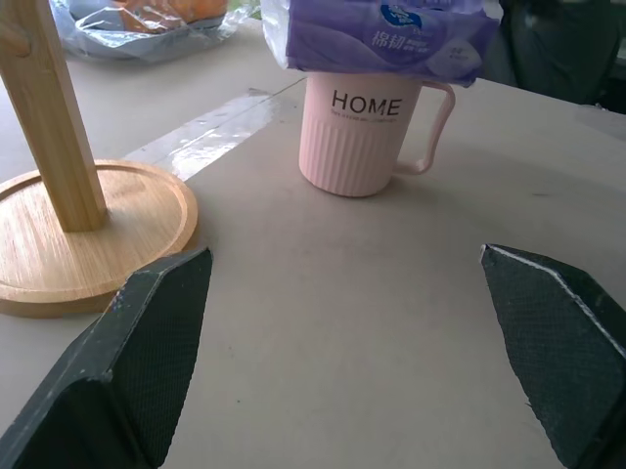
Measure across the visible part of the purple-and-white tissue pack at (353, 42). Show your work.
Real size ≈ 12.5 cm
Opposite edges: (268, 42), (488, 42)
Size in pixels = 488 - 268 = 220 px
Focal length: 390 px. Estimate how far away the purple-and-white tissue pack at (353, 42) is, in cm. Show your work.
Depth = focal length * real size / size in pixels = 390 * 12.5 / 220 = 22.2 cm
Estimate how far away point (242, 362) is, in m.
0.18
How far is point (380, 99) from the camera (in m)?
0.24
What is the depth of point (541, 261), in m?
0.08
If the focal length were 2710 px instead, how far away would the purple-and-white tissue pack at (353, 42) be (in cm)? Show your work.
Depth = focal length * real size / size in pixels = 2710 * 12.5 / 220 = 154.0 cm
